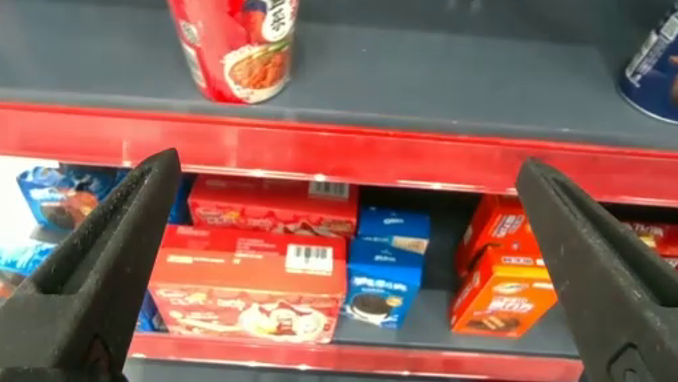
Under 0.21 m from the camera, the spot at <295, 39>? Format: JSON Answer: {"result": false}
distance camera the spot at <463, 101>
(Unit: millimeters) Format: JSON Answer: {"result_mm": 330}
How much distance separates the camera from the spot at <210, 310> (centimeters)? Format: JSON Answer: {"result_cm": 54.1}
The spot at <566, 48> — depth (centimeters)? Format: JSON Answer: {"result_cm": 39.0}
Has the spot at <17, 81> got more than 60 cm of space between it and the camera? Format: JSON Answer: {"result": false}
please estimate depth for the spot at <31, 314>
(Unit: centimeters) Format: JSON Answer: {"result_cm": 7.1}
